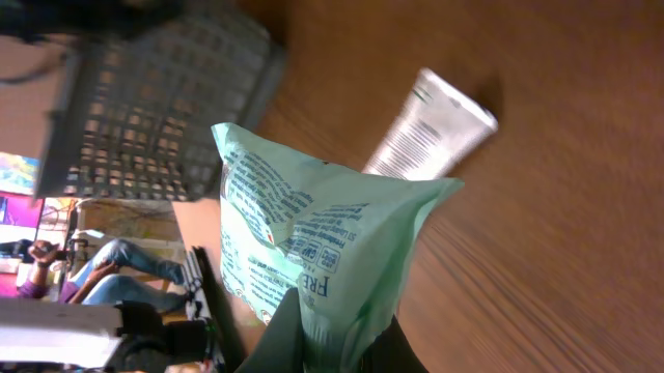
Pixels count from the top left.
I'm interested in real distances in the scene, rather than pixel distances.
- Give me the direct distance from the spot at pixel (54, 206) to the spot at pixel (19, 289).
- roughly 24.1 inches
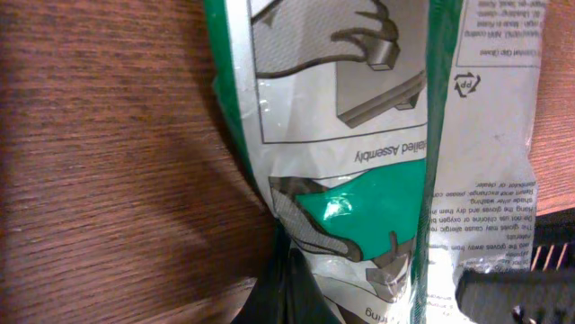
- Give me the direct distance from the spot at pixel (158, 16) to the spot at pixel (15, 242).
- roughly 2.4 inches
